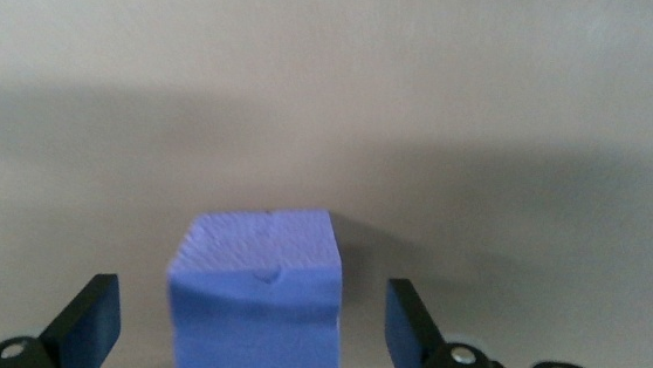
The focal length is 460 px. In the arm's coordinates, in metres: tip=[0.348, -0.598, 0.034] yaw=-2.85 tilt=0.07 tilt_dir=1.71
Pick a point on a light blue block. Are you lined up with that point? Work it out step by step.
Light blue block: pixel (253, 276)
Where the gripper would land: (253, 301)
Gap right in the picture ~ 0.002 m
Gap up in the picture ~ 0.020 m
Picture right, in the arm's axes = (cos(yaw), sin(yaw)) = (cos(-2.85), sin(-2.85)) = (-0.958, -0.287)
Picture up, in the arm's axes = (-sin(yaw), cos(yaw)) = (0.287, -0.958)
Move = gap right * picture right + gap up * picture up = 0.002 * (-0.958, -0.287) + 0.020 * (0.287, -0.958) = (0.004, -0.020) m
Goal = tip + move = (0.348, -0.598) + (0.004, -0.020) = (0.352, -0.618) m
Distance to move = sqrt(0.004**2 + (-0.020)**2) = 0.02040 m
Lined up (within 0.02 m)? 0.02040 >= 0.02, so no
